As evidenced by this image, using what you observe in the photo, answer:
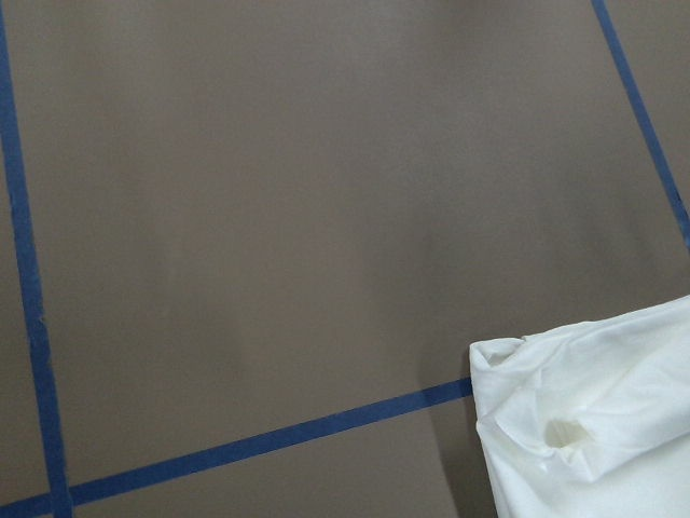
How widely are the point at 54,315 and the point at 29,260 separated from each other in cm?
3.4

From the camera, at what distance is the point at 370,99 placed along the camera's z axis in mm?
321

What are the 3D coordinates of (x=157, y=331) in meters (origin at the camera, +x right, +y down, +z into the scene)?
(-0.103, 0.038, 0.275)

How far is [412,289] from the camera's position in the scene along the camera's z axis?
0.972 ft

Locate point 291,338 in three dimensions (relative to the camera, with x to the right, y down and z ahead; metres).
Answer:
(-0.030, 0.043, 0.283)

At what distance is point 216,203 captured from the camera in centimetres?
29.4

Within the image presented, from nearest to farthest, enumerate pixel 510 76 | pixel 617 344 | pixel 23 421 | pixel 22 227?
1. pixel 23 421
2. pixel 22 227
3. pixel 617 344
4. pixel 510 76

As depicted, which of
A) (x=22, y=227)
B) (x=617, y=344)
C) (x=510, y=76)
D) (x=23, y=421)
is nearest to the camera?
(x=23, y=421)

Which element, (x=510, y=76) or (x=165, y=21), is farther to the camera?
(x=510, y=76)

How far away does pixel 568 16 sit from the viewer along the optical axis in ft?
1.164

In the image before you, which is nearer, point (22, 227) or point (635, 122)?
point (22, 227)

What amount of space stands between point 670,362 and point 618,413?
0.158 ft

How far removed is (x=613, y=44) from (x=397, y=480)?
0.328 metres

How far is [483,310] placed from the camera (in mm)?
298

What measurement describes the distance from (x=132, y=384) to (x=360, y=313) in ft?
0.425

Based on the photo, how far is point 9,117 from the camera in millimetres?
289

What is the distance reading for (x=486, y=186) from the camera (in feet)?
1.040

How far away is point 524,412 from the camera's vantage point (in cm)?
28.3

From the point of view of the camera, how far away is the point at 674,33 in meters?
0.364

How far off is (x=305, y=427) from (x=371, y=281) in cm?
9.0

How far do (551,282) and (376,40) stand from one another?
7.55 inches

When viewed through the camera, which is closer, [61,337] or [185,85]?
[61,337]

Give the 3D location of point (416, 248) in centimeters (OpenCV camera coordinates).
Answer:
(4.3, -0.8, 30.2)
